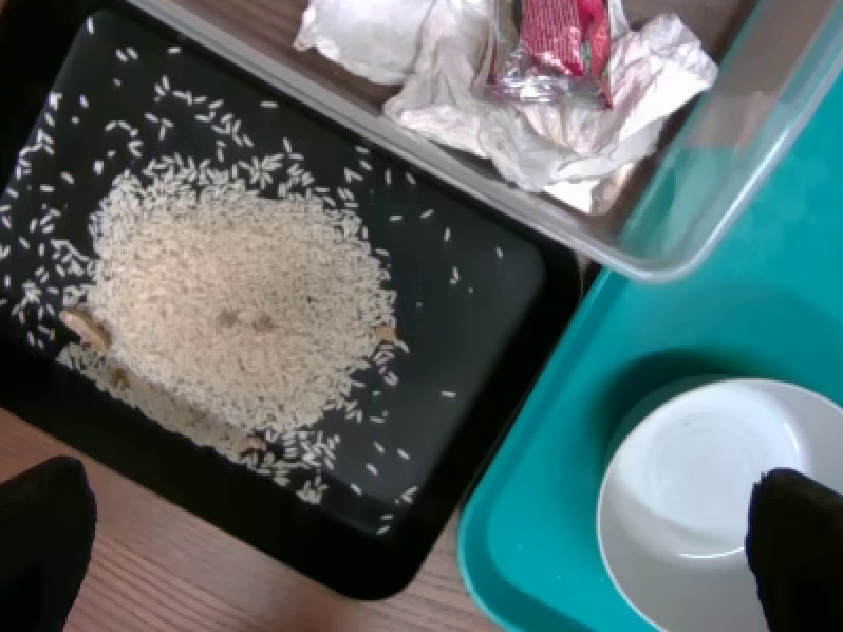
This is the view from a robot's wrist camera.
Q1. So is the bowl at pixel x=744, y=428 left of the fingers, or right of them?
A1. right

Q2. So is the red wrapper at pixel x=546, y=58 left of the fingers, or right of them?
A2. right

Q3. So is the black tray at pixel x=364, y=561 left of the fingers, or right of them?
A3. left

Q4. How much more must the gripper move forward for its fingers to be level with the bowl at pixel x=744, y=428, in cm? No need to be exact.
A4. 18 cm

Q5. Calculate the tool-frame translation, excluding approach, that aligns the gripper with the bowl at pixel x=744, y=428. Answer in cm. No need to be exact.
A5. 15 cm right and 14 cm down

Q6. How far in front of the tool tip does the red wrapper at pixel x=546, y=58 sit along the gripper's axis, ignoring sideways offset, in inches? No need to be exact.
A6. 8 in

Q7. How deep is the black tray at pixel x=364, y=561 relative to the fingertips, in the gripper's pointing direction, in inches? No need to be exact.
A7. 6 in

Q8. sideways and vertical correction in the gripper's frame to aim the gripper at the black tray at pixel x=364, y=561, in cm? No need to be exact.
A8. 3 cm left and 20 cm down

